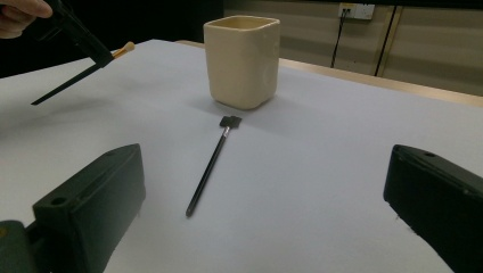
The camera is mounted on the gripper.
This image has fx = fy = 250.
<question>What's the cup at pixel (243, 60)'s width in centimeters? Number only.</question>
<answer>9.9</answer>
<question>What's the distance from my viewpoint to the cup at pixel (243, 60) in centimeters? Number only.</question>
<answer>30.3</answer>
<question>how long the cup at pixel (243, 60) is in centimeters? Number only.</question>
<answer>13.9</answer>
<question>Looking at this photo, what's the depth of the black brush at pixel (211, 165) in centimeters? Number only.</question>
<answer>25.5</answer>
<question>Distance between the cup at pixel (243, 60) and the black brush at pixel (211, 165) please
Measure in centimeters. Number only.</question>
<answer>13.6</answer>
